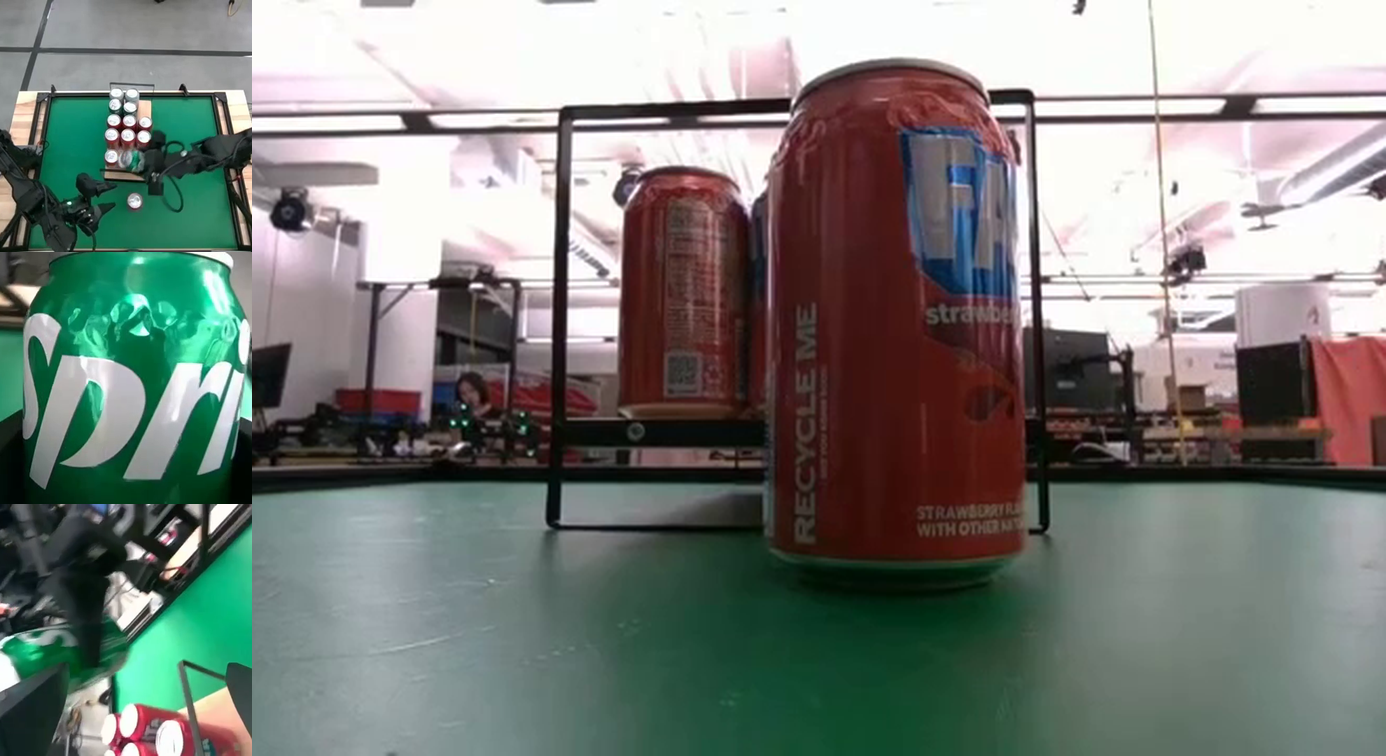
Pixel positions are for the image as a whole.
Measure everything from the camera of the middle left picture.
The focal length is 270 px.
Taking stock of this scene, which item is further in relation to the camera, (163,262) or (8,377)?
(8,377)

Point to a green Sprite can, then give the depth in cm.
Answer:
(134, 374), 5.5 cm

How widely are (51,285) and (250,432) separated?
0.07 metres

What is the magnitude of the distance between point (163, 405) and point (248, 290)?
10.444 feet

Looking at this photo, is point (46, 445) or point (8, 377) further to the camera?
point (8, 377)

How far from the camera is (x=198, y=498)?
0.06m

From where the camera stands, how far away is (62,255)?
6.3 cm

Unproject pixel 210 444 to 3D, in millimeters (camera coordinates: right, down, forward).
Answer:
(19, 15, 63)

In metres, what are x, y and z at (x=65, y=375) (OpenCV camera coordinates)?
(-0.013, -0.001, 0.056)

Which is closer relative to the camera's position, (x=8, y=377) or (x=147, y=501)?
(x=147, y=501)

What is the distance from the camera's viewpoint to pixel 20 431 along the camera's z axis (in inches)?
3.08

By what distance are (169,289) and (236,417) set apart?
0.119 ft

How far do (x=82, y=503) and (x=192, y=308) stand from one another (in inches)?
1.93

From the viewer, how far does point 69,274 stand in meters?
0.06

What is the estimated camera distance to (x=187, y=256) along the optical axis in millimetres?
61

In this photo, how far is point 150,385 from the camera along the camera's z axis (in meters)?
0.06

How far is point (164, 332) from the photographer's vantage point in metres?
0.06

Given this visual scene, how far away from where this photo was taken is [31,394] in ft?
0.20
